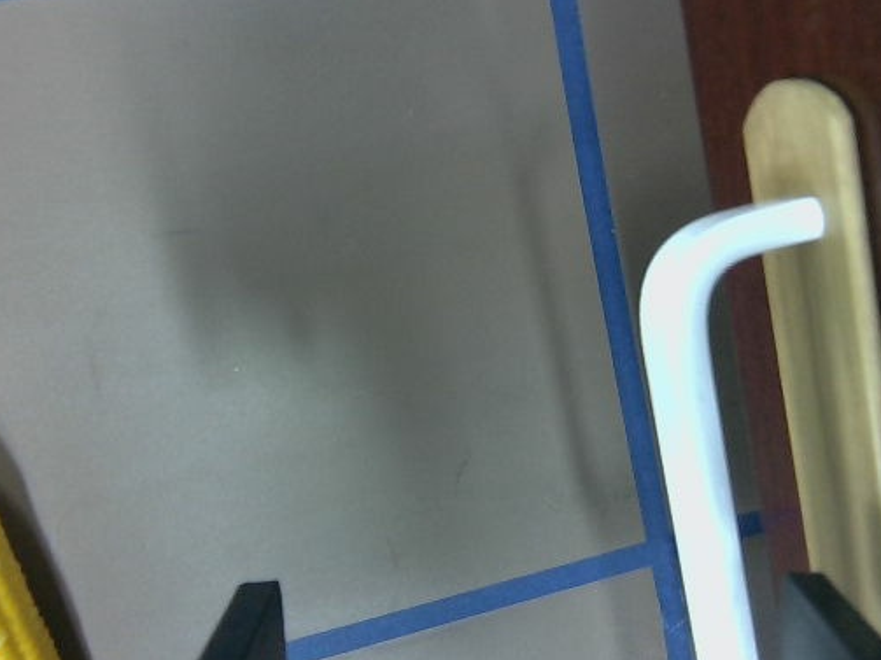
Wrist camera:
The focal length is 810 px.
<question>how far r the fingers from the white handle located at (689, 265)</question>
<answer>7.3 cm</answer>
